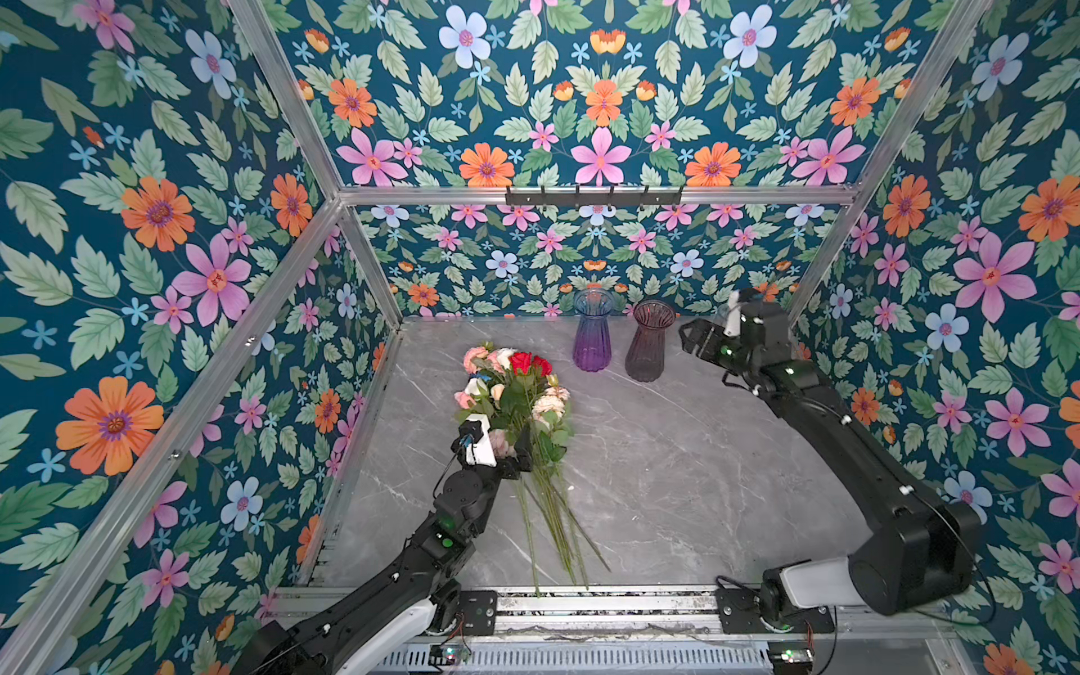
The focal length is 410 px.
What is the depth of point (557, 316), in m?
1.254
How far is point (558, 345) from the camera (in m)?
1.165
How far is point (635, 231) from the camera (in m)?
1.043
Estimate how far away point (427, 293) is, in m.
1.193
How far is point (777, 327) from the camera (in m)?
0.596
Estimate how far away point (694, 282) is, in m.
1.167
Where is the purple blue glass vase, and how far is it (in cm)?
(592, 337), 99.8 cm
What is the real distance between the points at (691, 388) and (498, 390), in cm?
49.7
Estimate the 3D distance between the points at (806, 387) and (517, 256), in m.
0.778
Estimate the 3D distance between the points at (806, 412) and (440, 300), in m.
0.997
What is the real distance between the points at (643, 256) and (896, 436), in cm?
70.0
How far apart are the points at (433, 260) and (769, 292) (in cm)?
94.5
